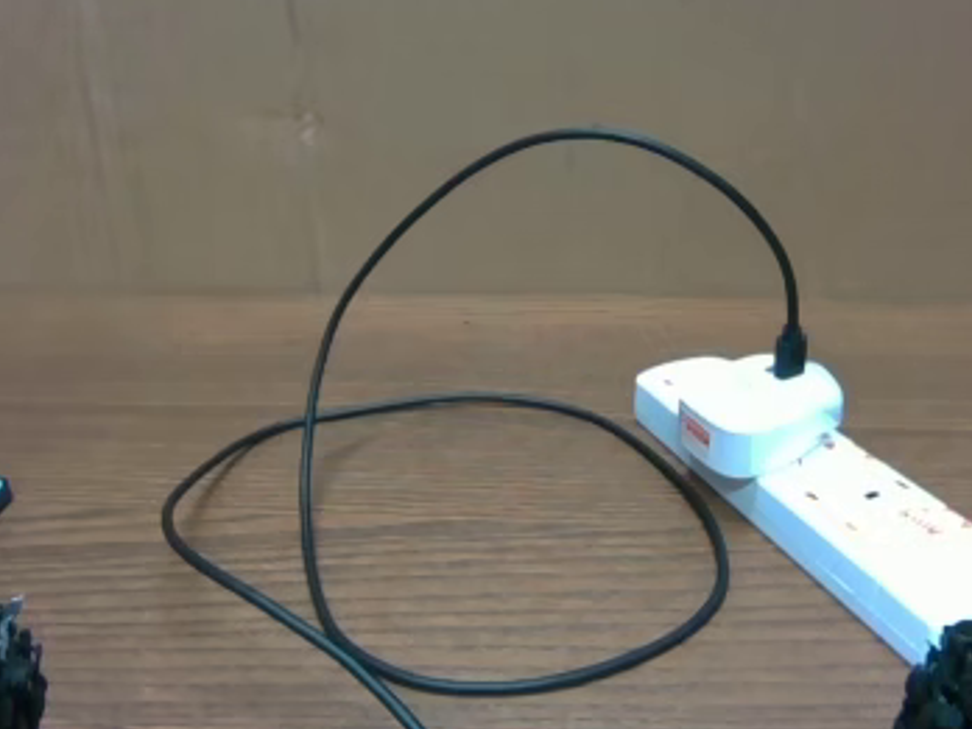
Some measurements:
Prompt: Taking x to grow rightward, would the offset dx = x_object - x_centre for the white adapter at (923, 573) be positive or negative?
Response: Positive

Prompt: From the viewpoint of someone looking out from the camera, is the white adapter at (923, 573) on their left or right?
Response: Right

